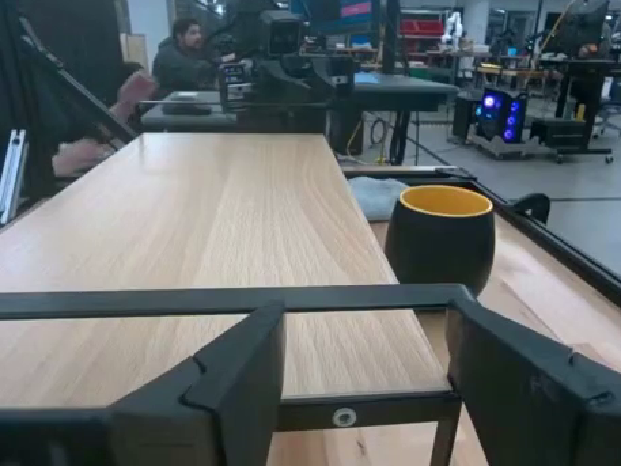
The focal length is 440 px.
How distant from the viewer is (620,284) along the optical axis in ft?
1.507

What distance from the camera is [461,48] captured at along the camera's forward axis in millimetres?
4929

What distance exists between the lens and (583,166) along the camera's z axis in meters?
4.244

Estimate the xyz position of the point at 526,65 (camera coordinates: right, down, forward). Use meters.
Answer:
(2.305, -1.781, 4.619)

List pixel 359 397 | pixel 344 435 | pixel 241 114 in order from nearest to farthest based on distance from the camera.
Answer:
pixel 359 397 < pixel 344 435 < pixel 241 114

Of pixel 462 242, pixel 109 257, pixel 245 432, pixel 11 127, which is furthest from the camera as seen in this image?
pixel 11 127

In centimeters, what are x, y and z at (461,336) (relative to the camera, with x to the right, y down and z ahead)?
(3.3, 2.2, 9.4)

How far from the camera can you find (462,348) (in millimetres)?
93

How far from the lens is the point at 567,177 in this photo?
3.911 metres

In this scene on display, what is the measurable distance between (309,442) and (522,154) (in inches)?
194.36

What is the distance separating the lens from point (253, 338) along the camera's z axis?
82 mm

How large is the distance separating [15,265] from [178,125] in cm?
88.1

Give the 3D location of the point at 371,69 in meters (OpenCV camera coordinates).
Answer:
(0.215, -0.570, 1.541)

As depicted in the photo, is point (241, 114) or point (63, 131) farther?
point (63, 131)

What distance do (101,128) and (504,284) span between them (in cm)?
66.1

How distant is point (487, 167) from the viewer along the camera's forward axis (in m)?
4.188

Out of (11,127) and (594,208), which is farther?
(594,208)

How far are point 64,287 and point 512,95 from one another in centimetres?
491.5

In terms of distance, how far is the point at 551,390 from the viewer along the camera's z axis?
0.206ft

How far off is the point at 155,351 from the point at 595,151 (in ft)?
17.762

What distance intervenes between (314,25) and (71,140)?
66.2 centimetres

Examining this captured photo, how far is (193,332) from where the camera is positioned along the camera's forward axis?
6.19 inches

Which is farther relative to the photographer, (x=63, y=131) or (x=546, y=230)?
(x=63, y=131)
